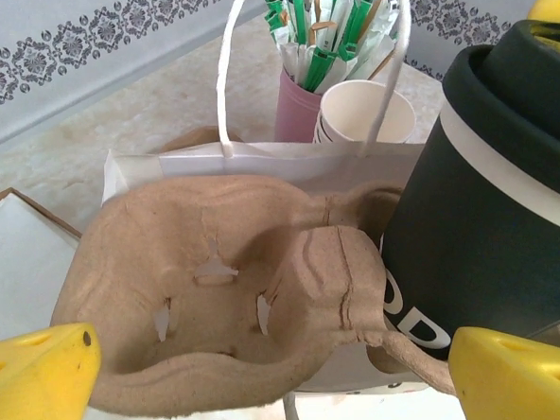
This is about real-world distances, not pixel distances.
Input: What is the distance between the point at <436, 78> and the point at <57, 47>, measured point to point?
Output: 693 millimetres.
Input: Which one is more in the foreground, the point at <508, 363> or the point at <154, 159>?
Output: The point at <508, 363>.
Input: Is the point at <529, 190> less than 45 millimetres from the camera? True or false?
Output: False.
